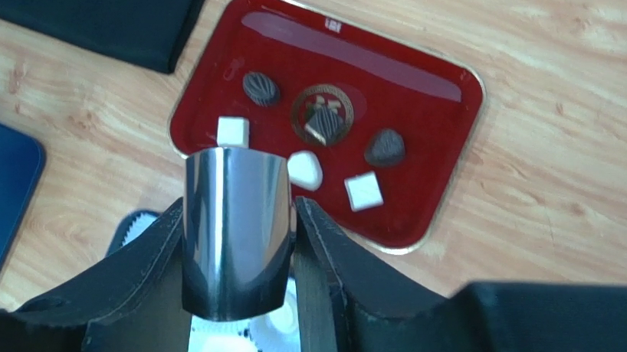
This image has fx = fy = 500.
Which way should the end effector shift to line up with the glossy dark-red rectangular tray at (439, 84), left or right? right
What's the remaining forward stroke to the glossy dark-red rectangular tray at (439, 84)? 23 cm
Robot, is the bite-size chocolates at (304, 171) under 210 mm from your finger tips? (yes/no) no
